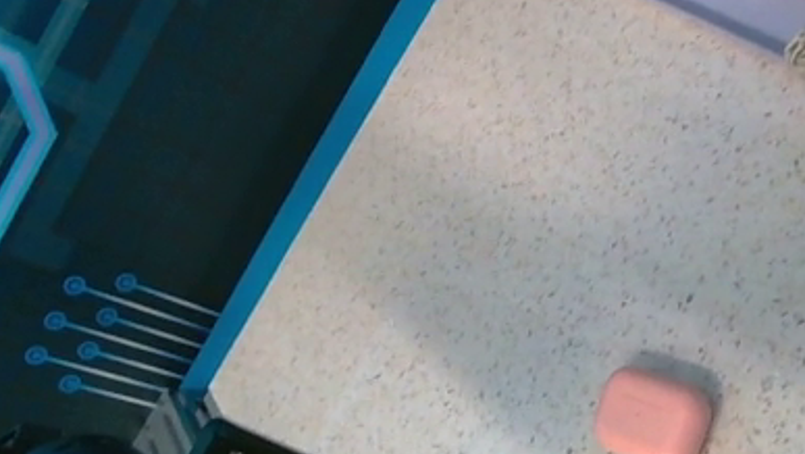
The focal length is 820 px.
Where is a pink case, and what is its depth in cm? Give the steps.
Position in the image: (656, 419)
Endpoints: (600, 405), (703, 438)
Apparent size = sqrt((703 - 600)^2 + (438 - 405)^2) = 108 px
Real size: about 5.4 cm
Distance from the camera = focal length * real size / apparent size = 820 * 5.4 / 108 = 41.0 cm
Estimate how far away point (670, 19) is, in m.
0.509
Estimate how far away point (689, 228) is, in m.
0.441
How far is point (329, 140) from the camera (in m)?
0.777
